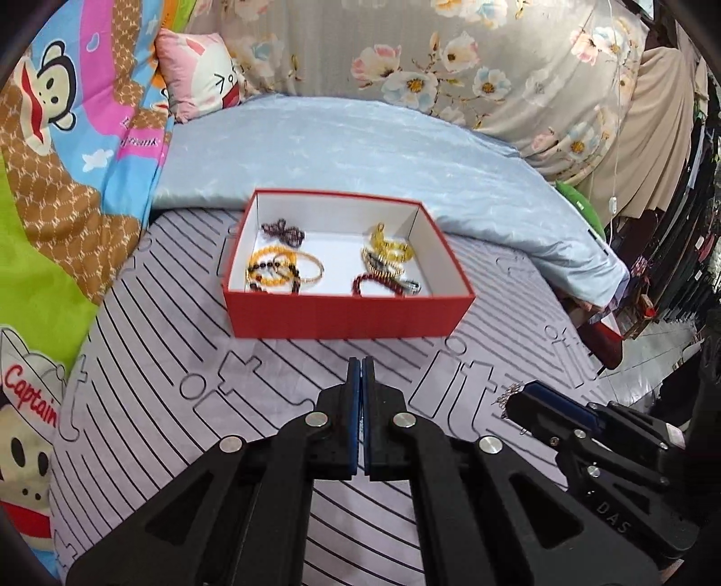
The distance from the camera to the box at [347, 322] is 25 centimetres.
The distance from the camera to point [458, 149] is 80 centimetres.
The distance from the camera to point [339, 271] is 33 centimetres.
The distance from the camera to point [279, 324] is 24 centimetres.
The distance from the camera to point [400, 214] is 38 centimetres.
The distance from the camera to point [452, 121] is 99 centimetres.
